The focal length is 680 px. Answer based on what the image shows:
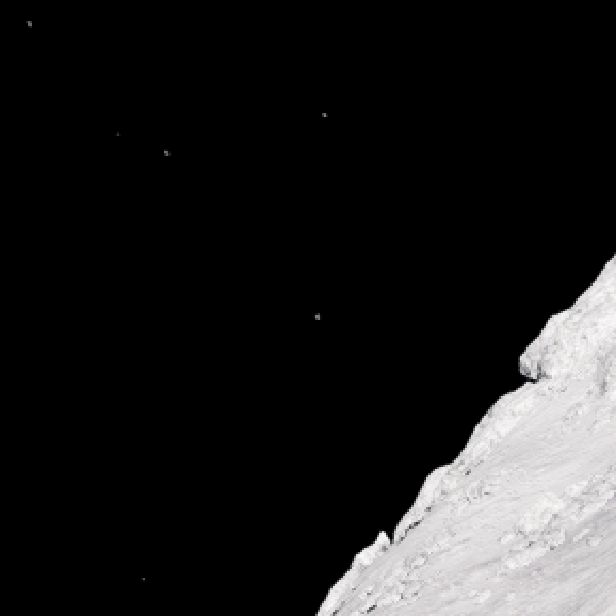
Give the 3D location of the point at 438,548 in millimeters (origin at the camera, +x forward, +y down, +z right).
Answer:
(40253, 15113, 8214)

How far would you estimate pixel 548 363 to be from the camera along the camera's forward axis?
7022 centimetres

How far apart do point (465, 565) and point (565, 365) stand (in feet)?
123

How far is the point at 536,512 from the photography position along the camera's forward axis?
3353cm

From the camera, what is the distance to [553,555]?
1105 inches

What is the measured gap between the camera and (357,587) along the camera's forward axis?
46.8m

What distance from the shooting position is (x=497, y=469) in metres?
49.9

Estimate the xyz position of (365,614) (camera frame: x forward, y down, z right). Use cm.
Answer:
(3754, 1807, 345)

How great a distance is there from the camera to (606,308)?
70377mm

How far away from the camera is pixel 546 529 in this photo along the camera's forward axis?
31.9m

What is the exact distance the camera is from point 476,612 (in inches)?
1085

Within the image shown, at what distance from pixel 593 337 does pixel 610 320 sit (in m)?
2.45

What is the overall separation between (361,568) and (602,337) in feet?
106

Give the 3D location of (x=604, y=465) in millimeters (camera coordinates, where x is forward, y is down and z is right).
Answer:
(36120, 8892, 16690)

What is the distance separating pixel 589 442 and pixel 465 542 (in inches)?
443

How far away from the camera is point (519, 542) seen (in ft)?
104
